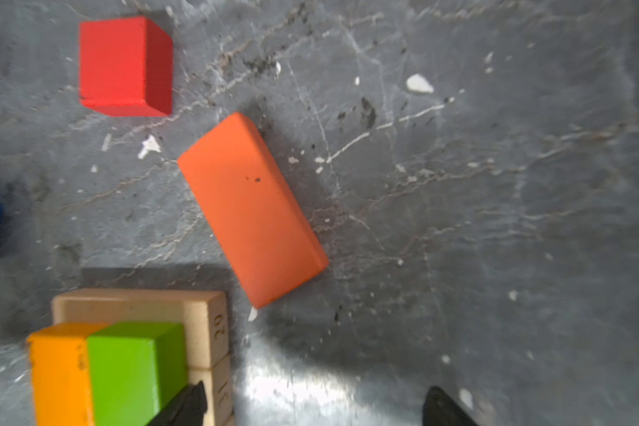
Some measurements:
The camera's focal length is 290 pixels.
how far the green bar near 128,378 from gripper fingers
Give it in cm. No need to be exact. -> 6 centimeters.
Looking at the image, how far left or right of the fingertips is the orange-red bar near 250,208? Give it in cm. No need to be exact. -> Left: 2 centimeters.
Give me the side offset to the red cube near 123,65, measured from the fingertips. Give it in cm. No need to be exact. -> Left: 7 centimeters.
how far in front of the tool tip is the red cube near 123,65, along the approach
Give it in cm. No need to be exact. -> 6 centimeters.
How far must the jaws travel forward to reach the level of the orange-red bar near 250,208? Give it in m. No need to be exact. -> 0.03 meters.
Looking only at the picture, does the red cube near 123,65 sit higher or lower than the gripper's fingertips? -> Higher.
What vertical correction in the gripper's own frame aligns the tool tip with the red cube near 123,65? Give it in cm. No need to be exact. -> Up: 9 centimeters.
